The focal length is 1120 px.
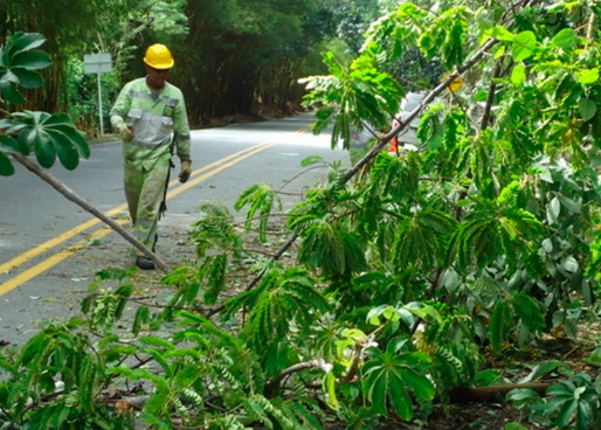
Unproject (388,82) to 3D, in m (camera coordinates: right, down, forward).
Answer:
(0.44, -0.67, 5.60)

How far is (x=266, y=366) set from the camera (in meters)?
4.89

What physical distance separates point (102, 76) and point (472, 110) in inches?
1257

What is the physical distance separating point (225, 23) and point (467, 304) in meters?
43.1

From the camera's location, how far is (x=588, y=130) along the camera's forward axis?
17.5 ft

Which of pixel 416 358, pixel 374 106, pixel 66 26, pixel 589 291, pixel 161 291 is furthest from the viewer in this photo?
pixel 66 26

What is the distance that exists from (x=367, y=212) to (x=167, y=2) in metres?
36.4

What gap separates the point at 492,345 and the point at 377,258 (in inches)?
30.8

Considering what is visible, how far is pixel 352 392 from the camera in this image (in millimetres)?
4815

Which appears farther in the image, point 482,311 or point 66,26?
point 66,26

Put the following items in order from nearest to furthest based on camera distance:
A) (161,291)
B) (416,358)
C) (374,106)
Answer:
(416,358)
(374,106)
(161,291)

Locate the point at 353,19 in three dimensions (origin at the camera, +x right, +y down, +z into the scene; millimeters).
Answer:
(2341, -8628, 48940)

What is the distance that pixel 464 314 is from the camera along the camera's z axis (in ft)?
18.9

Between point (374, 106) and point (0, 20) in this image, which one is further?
point (0, 20)

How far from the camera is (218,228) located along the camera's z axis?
228 inches

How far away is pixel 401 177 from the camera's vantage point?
5.50 m

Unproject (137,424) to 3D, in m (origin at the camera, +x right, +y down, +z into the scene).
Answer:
(-0.77, 0.99, 5.32)

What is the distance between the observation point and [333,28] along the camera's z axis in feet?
185

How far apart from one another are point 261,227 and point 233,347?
133 cm

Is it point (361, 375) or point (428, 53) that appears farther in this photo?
point (428, 53)

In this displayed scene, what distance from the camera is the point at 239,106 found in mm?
63641

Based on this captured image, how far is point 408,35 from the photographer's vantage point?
18.6 feet

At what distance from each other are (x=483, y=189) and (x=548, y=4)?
1.54m
